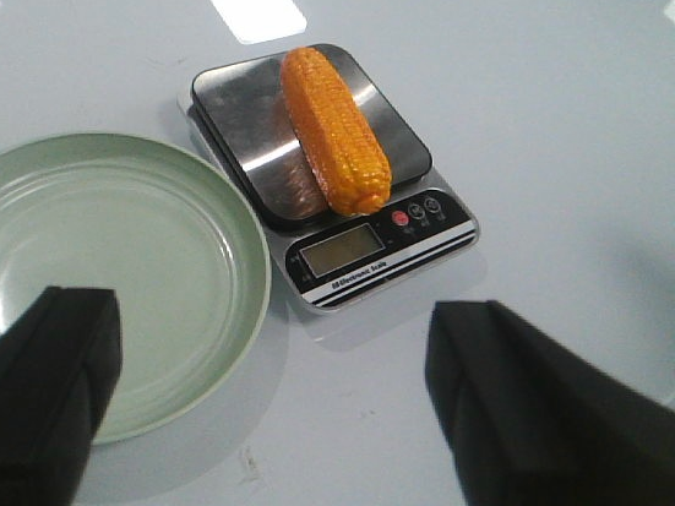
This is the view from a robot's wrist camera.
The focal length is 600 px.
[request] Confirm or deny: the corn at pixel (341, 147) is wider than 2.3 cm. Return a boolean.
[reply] true
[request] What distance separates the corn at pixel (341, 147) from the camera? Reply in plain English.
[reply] In camera coordinates, the corn at pixel (341, 147) has a depth of 36.1 cm.
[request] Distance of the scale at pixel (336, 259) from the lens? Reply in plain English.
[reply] The range from the camera to the scale at pixel (336, 259) is 37.6 cm.
